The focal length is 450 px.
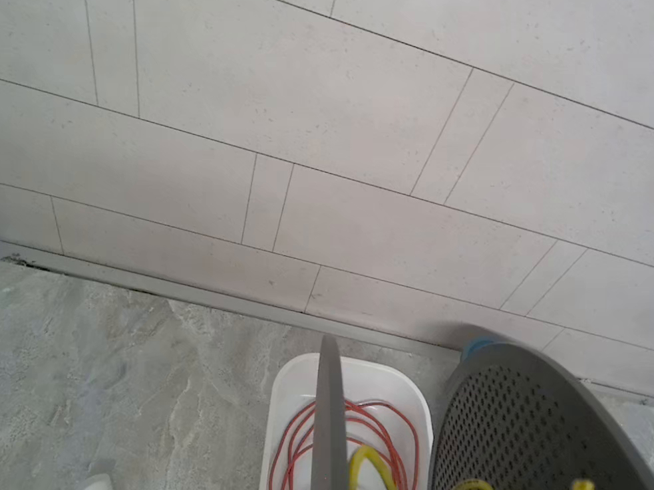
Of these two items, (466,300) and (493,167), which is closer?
(493,167)

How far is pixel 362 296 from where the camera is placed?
56.9 centimetres

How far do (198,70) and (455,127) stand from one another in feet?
0.758

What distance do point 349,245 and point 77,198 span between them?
304mm

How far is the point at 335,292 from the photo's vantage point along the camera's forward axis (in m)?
0.567

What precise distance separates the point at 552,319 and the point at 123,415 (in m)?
0.515

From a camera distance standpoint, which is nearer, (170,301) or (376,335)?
(170,301)

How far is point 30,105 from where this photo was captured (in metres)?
0.423

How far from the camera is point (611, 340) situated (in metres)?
0.591

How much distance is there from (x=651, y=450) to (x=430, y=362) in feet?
1.028

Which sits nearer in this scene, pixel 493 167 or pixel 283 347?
pixel 493 167

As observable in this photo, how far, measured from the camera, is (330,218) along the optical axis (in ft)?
1.600

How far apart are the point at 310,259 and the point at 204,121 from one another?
0.192 meters

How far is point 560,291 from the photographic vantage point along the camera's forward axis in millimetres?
535

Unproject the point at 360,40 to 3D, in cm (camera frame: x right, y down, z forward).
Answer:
(2.6, -15.1, 36.3)

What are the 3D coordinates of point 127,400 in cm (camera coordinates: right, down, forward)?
(-20.0, 14.7, 44.0)

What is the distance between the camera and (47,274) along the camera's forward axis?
1.661 feet

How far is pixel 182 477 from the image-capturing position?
0.408 m

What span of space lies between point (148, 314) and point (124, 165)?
6.20 inches

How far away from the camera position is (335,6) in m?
0.348

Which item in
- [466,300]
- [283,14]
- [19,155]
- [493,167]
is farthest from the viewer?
[466,300]

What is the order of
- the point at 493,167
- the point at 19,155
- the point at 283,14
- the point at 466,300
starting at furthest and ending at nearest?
1. the point at 466,300
2. the point at 19,155
3. the point at 493,167
4. the point at 283,14

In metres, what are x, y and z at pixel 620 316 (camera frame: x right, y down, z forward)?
(0.372, 0.088, 0.558)
